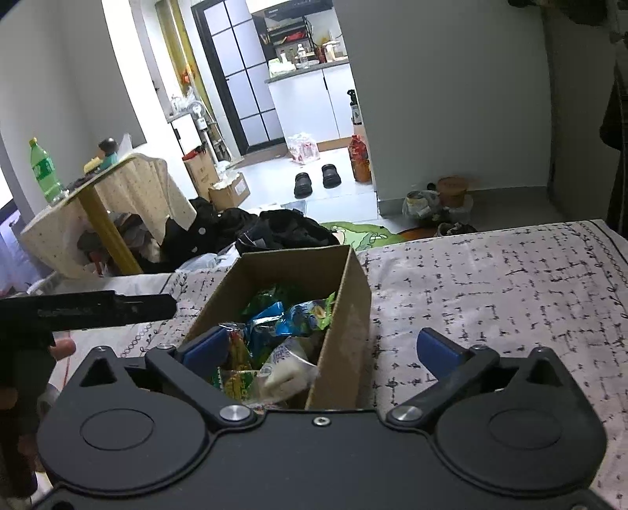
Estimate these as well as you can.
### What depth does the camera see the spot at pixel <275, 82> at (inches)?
Looks like 83.6in.

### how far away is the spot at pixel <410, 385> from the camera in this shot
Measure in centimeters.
26.8cm from the camera.

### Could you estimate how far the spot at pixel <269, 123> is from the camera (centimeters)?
Its depth is about 286.4cm.

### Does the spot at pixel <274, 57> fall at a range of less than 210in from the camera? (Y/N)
Y.

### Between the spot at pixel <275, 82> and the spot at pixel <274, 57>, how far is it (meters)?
Close to 0.549m.

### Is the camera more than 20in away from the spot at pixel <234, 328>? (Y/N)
N.

